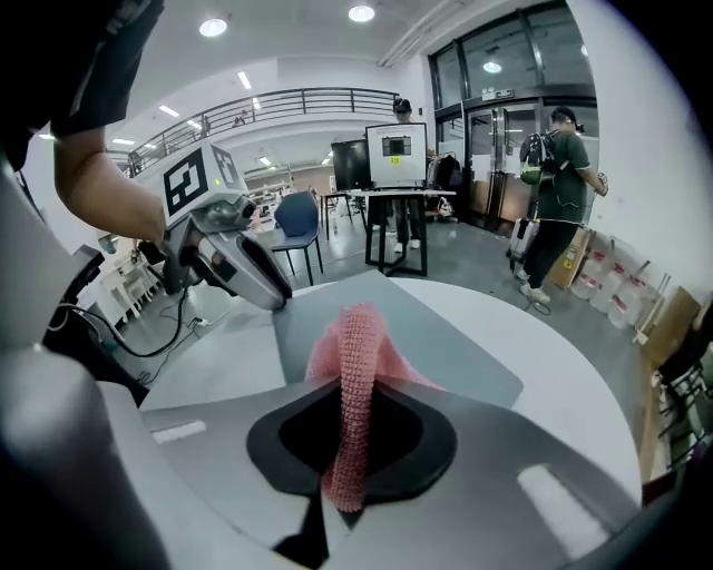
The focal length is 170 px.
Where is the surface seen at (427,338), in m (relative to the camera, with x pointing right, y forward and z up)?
(0.068, 0.145, -0.049)

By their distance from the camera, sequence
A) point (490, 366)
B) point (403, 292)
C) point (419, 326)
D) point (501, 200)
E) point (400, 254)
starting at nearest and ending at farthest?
point (490, 366), point (419, 326), point (403, 292), point (400, 254), point (501, 200)

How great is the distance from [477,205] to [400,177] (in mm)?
3135

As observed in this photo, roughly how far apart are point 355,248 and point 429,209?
2.503 m

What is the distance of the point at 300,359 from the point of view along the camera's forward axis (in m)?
0.135

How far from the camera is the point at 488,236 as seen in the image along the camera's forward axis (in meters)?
2.617

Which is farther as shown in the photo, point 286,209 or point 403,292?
point 286,209

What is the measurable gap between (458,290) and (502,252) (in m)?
2.811

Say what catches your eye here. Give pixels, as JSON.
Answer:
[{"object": "pink cloth", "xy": [355, 335]}]

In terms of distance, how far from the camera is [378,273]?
24.8cm

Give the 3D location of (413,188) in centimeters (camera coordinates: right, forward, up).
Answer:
(49.0, 122.6, 81.4)

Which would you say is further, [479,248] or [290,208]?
[479,248]

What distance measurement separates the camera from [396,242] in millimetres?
2455

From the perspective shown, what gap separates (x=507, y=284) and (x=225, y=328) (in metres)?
2.094

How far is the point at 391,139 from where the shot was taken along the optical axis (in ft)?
3.209

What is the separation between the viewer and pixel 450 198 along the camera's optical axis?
329.5 cm

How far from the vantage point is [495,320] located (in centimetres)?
16.4

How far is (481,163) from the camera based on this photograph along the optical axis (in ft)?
8.137
